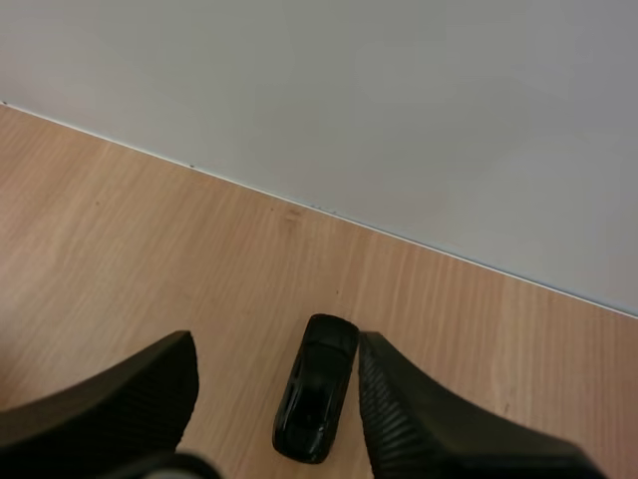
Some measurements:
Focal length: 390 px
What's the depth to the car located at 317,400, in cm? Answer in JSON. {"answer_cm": 16.9}
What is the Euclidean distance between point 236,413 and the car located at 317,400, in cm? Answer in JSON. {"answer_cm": 4.3}
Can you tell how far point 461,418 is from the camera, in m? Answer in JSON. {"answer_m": 0.071}
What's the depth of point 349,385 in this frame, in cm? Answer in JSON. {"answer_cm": 19.1}
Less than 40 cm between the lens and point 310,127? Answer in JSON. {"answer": true}
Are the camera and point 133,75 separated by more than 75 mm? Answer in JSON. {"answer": true}
